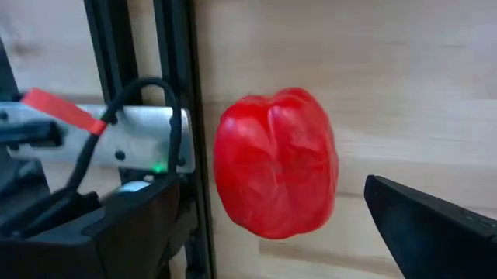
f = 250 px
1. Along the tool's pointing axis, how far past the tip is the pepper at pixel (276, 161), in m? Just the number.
0.023
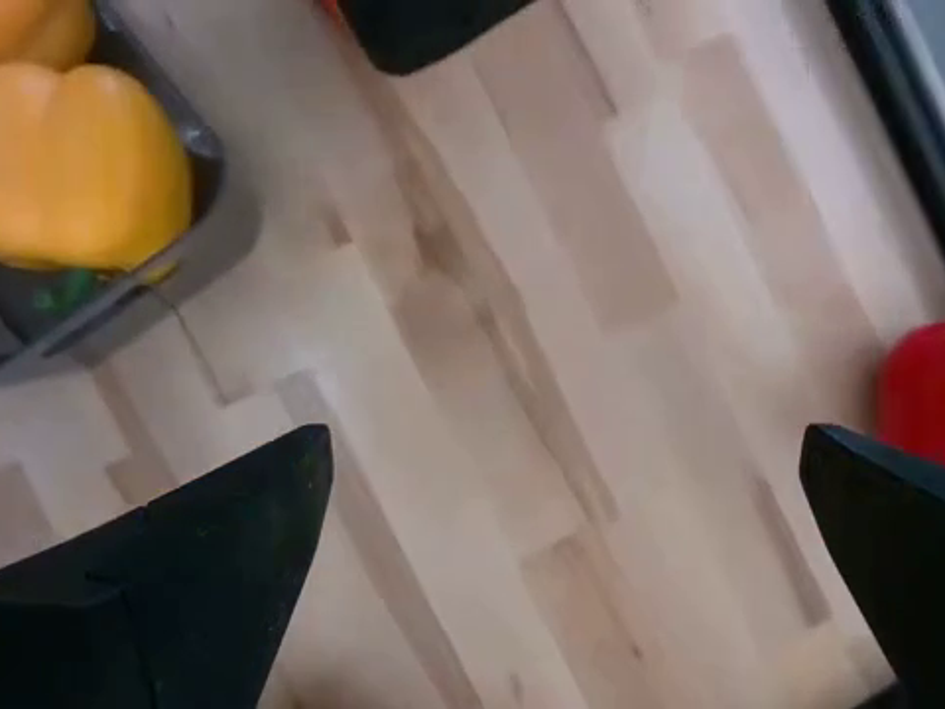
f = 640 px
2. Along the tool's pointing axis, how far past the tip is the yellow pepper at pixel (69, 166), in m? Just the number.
0.131
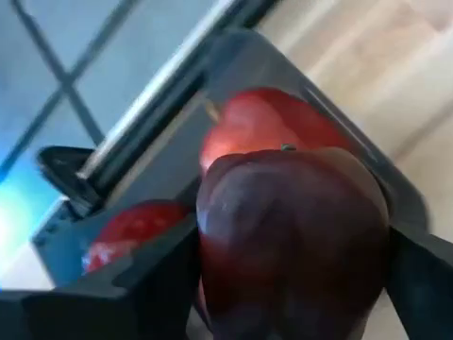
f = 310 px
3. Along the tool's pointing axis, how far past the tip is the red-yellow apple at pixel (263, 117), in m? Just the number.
0.059
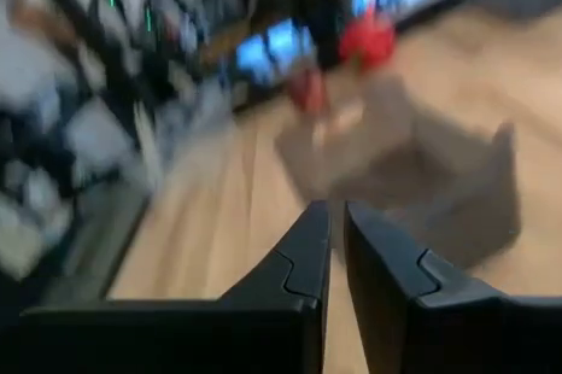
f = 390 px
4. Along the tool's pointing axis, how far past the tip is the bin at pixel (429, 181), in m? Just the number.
0.204
